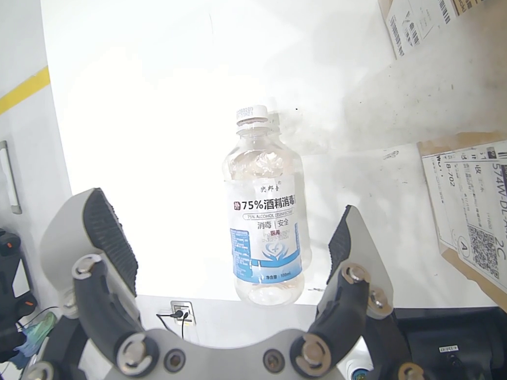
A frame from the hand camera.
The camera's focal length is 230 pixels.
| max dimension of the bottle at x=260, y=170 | 174 mm |
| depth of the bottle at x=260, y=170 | 191 mm |
